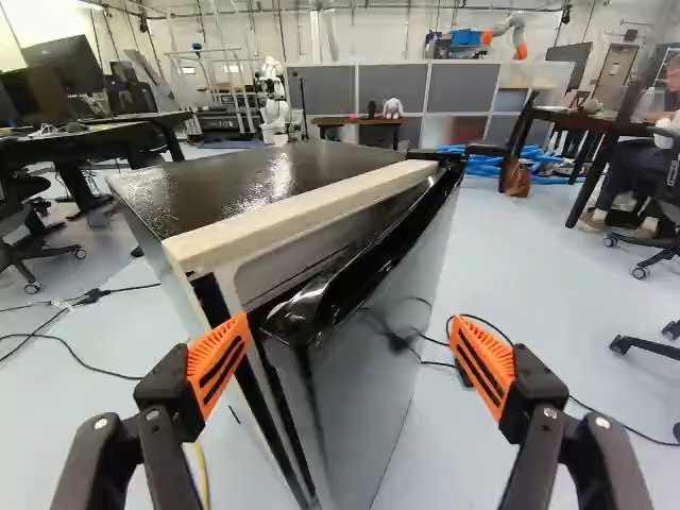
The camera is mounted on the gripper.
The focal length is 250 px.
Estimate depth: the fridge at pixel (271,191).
Roughly 32.9 cm.
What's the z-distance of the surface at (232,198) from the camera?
I'd say 31.1 cm.
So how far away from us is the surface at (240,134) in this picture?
Close to 491.9 cm.
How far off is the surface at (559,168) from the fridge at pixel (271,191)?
Roughly 392.0 cm in a straight line.
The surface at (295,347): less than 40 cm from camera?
yes
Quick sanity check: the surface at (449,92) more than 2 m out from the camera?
yes
